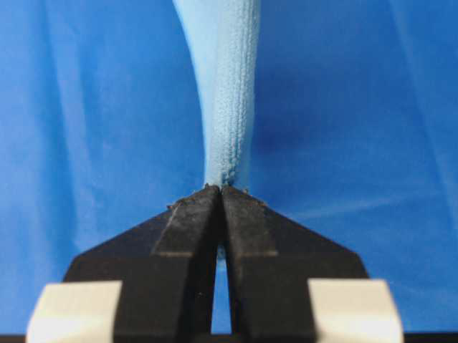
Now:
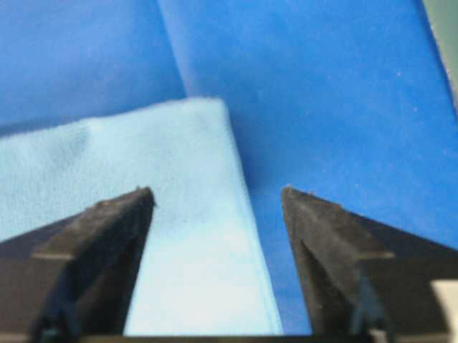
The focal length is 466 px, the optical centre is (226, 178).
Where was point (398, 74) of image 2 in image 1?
out of view
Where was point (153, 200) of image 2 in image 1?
on the gripper
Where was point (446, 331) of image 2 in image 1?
on the gripper
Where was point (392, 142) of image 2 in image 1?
out of view
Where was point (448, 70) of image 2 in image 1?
out of view
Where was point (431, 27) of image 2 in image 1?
out of view
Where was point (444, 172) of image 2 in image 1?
out of view
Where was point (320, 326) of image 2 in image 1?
on the gripper
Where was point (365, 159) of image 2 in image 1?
out of view
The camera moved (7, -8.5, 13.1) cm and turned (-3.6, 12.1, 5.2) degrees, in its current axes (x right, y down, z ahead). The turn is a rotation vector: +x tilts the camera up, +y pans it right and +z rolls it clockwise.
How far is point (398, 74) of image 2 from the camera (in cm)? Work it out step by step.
Match in image 1: out of view, so can't triangulate
Depth by eye ≈ 28.8 cm
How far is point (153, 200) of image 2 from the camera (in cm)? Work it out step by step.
Match in image 1: it moves with the camera, so can't triangulate
Depth by eye ≈ 15.3 cm
